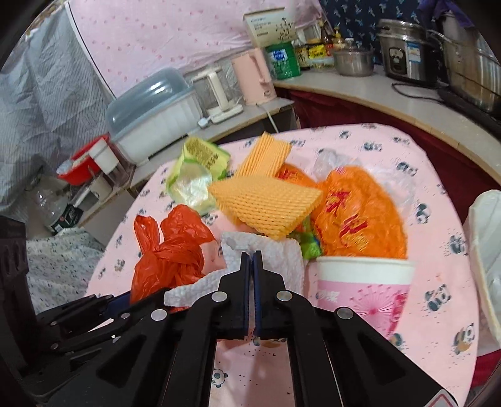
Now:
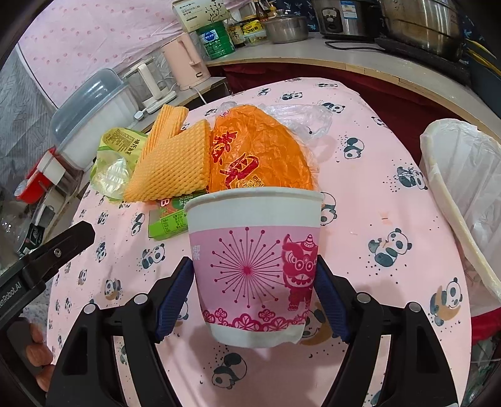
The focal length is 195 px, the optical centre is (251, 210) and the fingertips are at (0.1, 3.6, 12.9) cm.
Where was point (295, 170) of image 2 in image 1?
[395, 237]
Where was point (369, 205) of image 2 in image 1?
[429, 264]
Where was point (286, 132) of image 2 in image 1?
[392, 203]
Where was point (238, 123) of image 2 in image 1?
[353, 184]
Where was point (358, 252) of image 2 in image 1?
[418, 299]
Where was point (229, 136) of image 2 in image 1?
[344, 194]
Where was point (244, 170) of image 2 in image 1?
[355, 228]
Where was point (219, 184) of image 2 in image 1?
[333, 235]
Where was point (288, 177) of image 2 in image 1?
[388, 241]
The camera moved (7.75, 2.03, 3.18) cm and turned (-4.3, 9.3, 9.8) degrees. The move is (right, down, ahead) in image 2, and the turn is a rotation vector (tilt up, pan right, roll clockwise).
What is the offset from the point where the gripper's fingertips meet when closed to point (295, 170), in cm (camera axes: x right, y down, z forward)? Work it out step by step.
In image 1: (395, 237)
Lens distortion: too large to triangulate
Depth by eye ≈ 12.9 cm
Right of the camera ≈ 3.0 cm
Down from the camera ≈ -2.8 cm
Offset = (right, down, depth) - fingertips = (3.0, -2.8, 12.9) - (0.1, 3.6, 12.9) = (2.9, -6.4, 0.0) cm
If I closed now, would that point be between the fingertips? no
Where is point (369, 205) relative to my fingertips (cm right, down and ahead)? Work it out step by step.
In image 1: (429, 264)
Lens distortion: too large to triangulate
Depth by eye ≈ 13.7 cm
Right of the camera ≈ 9.6 cm
Down from the camera ≈ -0.4 cm
Offset = (right, down, depth) - fingertips = (9.6, -0.4, 13.7) - (0.1, 3.6, 12.9) = (9.5, -4.0, 0.8) cm
If I closed now, would that point be between the fingertips? no
